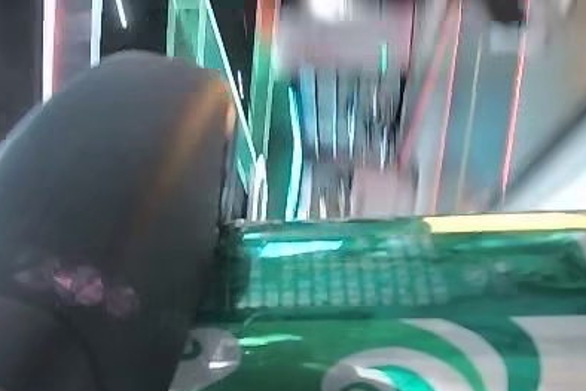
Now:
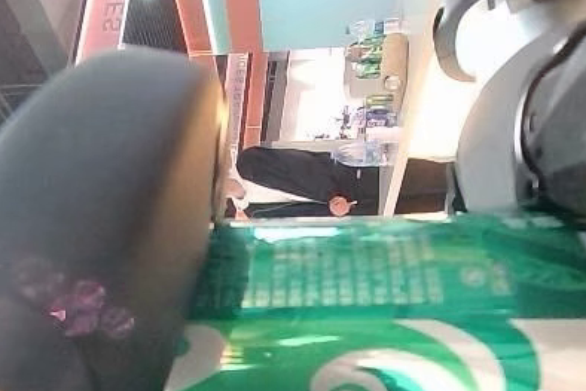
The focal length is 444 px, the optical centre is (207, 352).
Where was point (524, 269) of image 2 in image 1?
moved
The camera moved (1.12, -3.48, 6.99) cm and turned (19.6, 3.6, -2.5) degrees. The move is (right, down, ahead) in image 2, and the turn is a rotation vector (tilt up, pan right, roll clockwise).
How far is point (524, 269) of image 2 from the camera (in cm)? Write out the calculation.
Match in image 1: it moved, so can't triangulate
Depth by eye ≈ 8.0 cm
